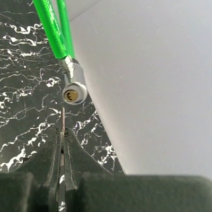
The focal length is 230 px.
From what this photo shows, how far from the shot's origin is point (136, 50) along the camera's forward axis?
0.754 m

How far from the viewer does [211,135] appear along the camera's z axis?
74.2 centimetres

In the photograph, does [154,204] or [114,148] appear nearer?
[154,204]

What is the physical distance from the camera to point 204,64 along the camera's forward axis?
27.37 inches

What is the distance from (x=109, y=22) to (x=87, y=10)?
0.091 m

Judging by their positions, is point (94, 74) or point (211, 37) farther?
point (94, 74)

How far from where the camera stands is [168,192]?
0.034 m

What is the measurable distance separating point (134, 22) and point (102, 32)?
0.364ft

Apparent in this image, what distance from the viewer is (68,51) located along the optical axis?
0.183 m

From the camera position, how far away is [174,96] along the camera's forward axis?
0.750 m

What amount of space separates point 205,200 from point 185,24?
723mm

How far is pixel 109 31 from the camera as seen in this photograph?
76.9 cm

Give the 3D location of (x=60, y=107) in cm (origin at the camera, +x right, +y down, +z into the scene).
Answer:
(-13.5, 0.5, 66.2)

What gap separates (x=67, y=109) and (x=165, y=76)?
1.038 ft

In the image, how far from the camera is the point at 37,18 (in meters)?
0.707

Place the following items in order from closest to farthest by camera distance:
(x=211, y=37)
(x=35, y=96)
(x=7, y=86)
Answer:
(x=7, y=86) → (x=35, y=96) → (x=211, y=37)

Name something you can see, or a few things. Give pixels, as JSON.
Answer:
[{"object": "thin key", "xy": [63, 118]}]

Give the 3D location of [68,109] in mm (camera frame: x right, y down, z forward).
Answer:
(-117, 10, 694)
